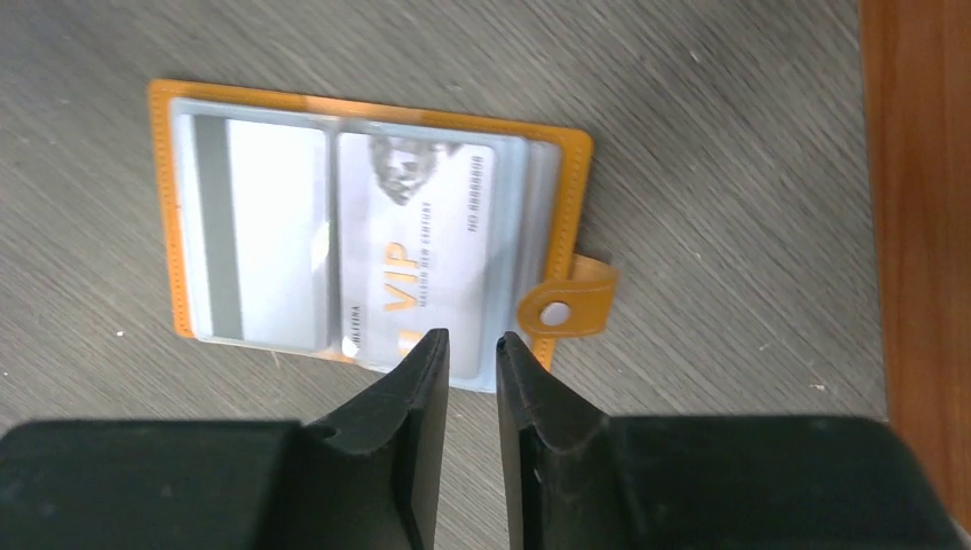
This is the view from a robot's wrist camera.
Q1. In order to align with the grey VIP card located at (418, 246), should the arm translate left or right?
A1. I'd say left.

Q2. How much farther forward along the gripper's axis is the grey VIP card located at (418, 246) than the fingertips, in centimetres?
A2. Something like 3.7cm.

